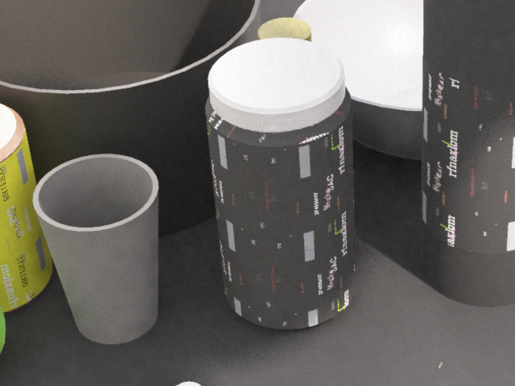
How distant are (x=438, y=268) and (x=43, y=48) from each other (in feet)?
1.120

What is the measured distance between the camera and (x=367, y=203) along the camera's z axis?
871 millimetres

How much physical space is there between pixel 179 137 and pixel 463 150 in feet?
0.590

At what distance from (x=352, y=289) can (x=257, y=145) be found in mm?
131

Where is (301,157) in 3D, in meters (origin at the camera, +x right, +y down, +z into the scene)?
(0.022, -0.018, 0.705)

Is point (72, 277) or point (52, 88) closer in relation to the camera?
point (72, 277)

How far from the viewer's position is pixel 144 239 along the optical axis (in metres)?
0.743

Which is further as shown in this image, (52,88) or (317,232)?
(52,88)

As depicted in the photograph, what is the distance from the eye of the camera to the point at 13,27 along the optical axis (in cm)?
94.3

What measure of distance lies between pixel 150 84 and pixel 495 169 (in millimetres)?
201

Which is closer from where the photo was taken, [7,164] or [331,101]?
[331,101]

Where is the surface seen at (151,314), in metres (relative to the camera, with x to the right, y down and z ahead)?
(-0.060, 0.069, 0.787)

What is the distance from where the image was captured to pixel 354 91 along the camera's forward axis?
95.2 cm

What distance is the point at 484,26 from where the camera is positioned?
0.677 metres

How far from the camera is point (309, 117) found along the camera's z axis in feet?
2.283

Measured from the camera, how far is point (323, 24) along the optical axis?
37.31 inches

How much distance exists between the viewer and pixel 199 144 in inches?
32.68
